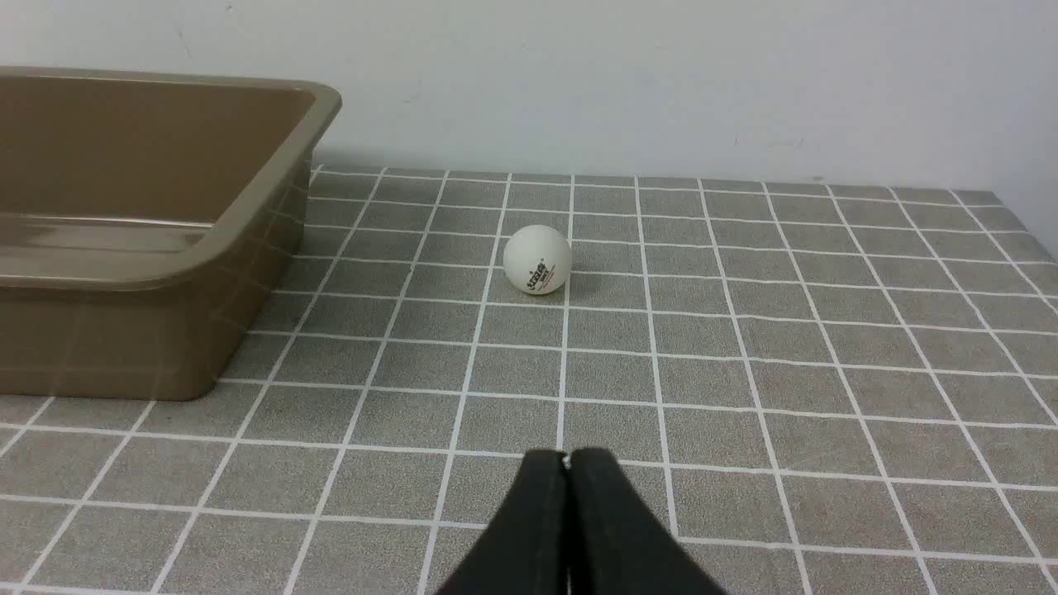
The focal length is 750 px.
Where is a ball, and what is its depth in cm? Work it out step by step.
Pixel: (537, 259)
Endpoints: (502, 259), (573, 259)
Apparent span = 573 − 502 = 71 px
Actual span ≈ 4.3 cm
Distance = focal length × actual span ÷ apparent span = 750 × 4.3 ÷ 71 = 45.4 cm
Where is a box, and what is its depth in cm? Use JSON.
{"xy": [206, 255], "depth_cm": 30.3}
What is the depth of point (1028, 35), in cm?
52.5
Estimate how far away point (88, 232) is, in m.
0.491
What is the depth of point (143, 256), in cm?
47.1
